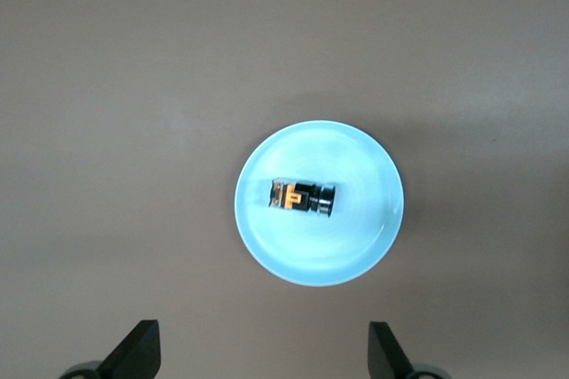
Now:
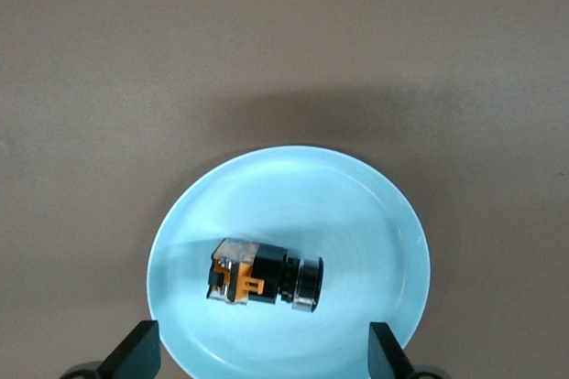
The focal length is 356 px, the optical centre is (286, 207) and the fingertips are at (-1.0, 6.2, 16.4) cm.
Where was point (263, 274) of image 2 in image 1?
[300, 191]
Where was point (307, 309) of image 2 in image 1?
[325, 215]
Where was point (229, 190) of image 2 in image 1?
[282, 148]
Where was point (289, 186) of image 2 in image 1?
[317, 145]
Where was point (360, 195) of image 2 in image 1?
[360, 152]
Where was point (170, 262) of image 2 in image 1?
[248, 190]
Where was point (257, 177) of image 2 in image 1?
[298, 140]
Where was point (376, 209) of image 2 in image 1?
[370, 161]
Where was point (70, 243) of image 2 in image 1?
[192, 178]
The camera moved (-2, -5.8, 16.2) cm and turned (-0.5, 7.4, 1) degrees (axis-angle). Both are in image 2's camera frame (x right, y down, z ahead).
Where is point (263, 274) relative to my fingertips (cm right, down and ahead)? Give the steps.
Match in image 1: (300, 191)
Lens distortion: small
With the camera's turn undone = (300, 191) rotated by (0.5, -7.4, -1) degrees = (254, 188)
Shift in y = 188 - 274 = -86 px
Pixels from centre = 188 - 207 = -19 px
Depth = (focal length · move down - pixels from centre · move ahead) / shift = (356 · (-5.8) - (-19) · 16.2) / (-86) = (-2064.8 - (-307.8)) / (-86) = -1757 / (-86) = 20.4 cm
Right of the camera = (x - centre x) · depth / focal length = (263 - 286) · 20.4 / 356 = -1.3 cm
Down from the camera = (y - centre y) · depth / focal length = (274 - 207) · 20.4 / 356 = 3.8 cm
From the fingertips = (right, down, depth) - fingertips = (-1.3, 3.8, 20.4) - (-1.0, 6.2, 16.4) = (-0.3, -2.4, 4.0) cm
Between the fingers? no
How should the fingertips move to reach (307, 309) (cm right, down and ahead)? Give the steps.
Match in image 1: (325, 215)
Lens distortion: small
With the camera's turn undone = (325, 215) rotated by (0.5, -7.4, -1) degrees = (279, 212)
Shift in y = 212 - 309 = -97 px
Pixels from centre = 212 - 207 = 5 px
Depth = (focal length · move down - pixels from centre · move ahead) / shift = (356 · (-5.8) - 5 · 16.2) / (-97) = (-2064.8 - 81) / (-97) = -2145.8 / (-97) = 22.1 cm
Right of the camera = (x - centre x) · depth / focal length = (307 - 286) · 22.1 / 356 = 1.3 cm
Down from the camera = (y - centre y) · depth / focal length = (309 - 207) · 22.1 / 356 = 6.3 cm
From the fingertips = (right, down, depth) - fingertips = (1.3, 6.3, 22.1) - (-1.0, 6.2, 16.4) = (2.3, 0.1, 5.7) cm
Between the fingers? no
